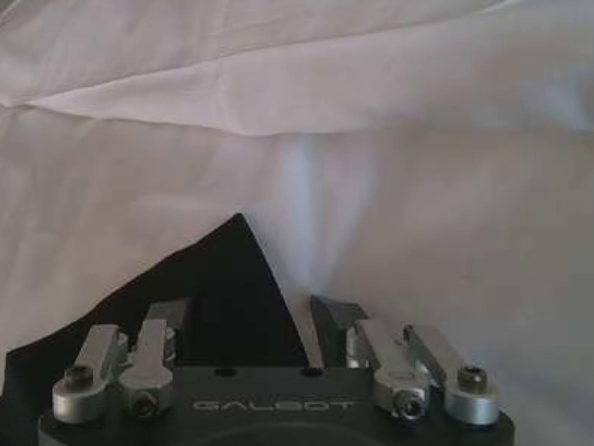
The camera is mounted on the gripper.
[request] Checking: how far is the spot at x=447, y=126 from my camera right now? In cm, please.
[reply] Close to 17.4 cm.
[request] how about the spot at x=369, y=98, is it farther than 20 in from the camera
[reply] No
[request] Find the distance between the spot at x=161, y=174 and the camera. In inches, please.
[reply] Somewhere near 11.4 in.
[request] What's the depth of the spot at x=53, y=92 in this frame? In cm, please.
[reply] I'd estimate 49.3 cm.
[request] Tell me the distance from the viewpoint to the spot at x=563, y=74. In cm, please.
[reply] It's about 13.8 cm away.
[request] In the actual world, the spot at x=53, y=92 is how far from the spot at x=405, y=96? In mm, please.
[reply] Roughly 411 mm in a straight line.
